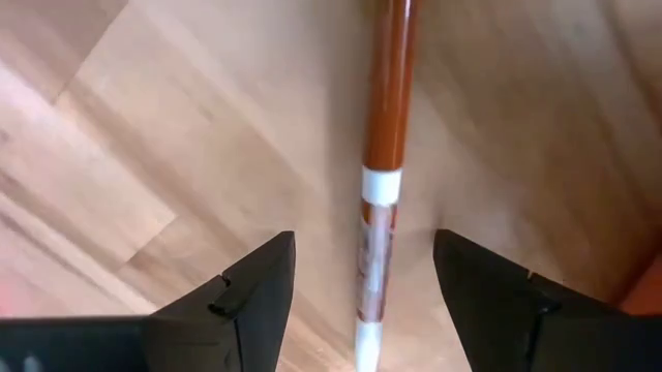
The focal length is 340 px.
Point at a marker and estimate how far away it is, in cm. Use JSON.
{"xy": [385, 117], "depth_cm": 9.1}
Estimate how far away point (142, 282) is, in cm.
13.4
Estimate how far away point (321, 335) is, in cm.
13.9
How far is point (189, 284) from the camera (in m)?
0.13
